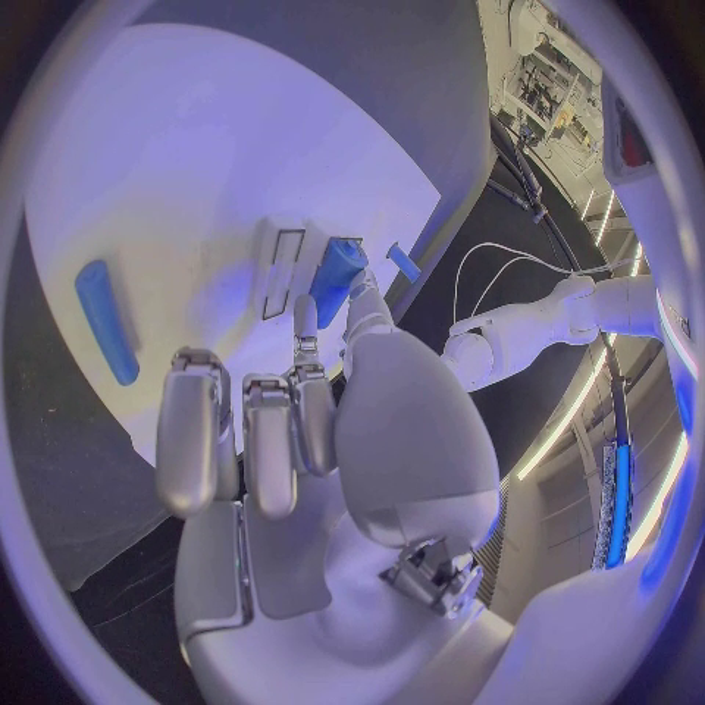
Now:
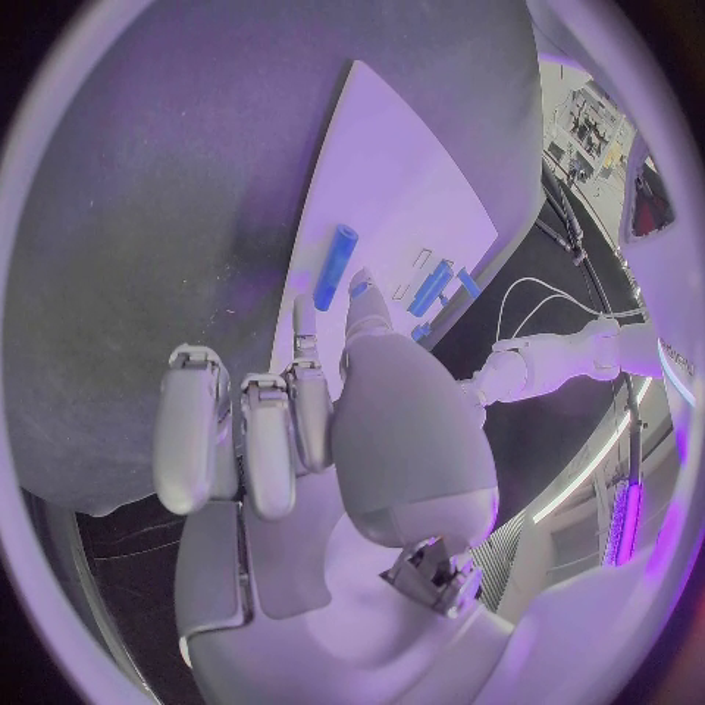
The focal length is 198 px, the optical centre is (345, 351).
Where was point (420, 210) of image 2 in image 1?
[255, 174]
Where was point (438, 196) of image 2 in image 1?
[288, 139]
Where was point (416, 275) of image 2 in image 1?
[293, 278]
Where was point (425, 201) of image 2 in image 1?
[258, 156]
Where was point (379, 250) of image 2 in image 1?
[198, 265]
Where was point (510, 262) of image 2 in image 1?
[461, 232]
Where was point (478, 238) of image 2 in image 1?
[407, 204]
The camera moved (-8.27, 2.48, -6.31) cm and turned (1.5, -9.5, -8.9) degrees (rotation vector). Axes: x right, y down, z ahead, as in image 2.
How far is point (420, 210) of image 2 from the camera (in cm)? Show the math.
Match in image 1: (255, 174)
Lens distortion: too large to triangulate
Estimated depth ≈ 14.4 cm
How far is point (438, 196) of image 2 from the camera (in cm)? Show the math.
Match in image 1: (288, 139)
Lens distortion: too large to triangulate
Estimated depth ≈ 14.1 cm
